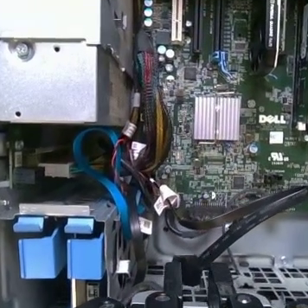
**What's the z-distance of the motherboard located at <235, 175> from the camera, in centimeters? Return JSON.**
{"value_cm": 33.8}

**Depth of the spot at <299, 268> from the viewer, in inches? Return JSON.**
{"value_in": 13.5}

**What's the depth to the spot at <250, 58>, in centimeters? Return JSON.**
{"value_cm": 30.5}

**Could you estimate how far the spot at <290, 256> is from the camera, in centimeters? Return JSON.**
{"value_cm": 35.4}

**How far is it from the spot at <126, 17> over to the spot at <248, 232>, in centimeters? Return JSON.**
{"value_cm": 24.0}

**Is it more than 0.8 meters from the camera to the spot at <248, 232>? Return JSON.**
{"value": false}

